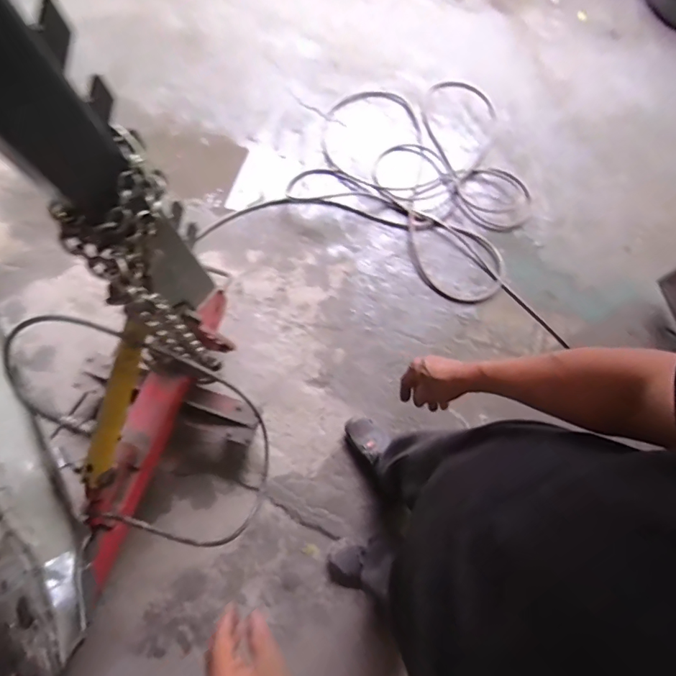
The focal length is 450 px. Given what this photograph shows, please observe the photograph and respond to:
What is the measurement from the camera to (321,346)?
1.503 meters

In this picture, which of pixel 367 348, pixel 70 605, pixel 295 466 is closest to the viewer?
pixel 70 605

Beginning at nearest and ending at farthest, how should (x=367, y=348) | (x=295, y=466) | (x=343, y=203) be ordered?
(x=295, y=466) < (x=367, y=348) < (x=343, y=203)

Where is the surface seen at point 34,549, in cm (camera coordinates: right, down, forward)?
(-67.7, 47.0, 99.7)

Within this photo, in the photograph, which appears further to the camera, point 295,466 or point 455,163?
point 455,163

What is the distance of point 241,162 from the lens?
5.772 ft

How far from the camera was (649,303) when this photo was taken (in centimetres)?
166.0

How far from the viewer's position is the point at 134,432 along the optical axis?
1.163 metres

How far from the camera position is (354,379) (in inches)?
58.03

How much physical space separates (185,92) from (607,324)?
1860 millimetres

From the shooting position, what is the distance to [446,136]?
1775mm

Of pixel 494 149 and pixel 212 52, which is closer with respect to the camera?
pixel 494 149

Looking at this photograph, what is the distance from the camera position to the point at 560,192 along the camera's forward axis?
65.44 inches

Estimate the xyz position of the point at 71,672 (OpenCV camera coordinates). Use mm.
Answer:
(-674, 847, 1132)

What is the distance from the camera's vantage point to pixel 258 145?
69.66 inches

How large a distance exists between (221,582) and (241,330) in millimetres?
755

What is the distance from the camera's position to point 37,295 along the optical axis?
1.503 m

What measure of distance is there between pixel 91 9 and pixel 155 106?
524 mm

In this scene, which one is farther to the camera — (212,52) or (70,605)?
(212,52)

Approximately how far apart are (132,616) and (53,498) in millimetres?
401

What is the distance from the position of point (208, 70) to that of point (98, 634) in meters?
2.044

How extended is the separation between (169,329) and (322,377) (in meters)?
0.564

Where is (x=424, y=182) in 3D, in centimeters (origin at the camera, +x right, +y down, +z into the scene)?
(33.2, -59.7, 171.6)
